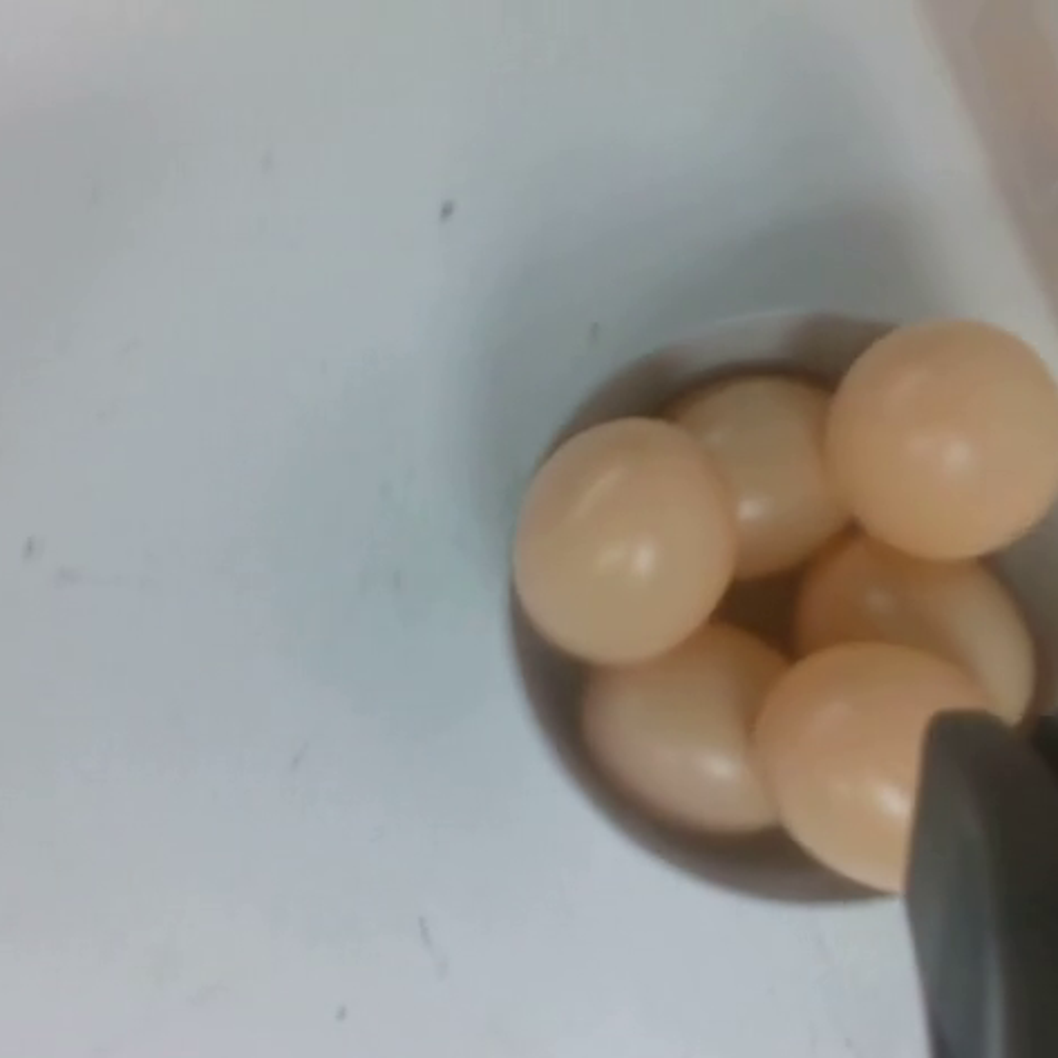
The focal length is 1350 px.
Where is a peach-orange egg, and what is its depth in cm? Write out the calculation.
Position in the image: (622, 558)
Edge pixels: (624, 419), (624, 660)
Size in the image = 660 - 419 = 241 px
Real size ≈ 4.6 cm
Depth = focal length · real size / size in the image = 1350 · 4.6 / 241 = 25.8 cm
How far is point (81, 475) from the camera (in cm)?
33.1
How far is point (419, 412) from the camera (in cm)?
33.4
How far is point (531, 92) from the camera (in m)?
0.35
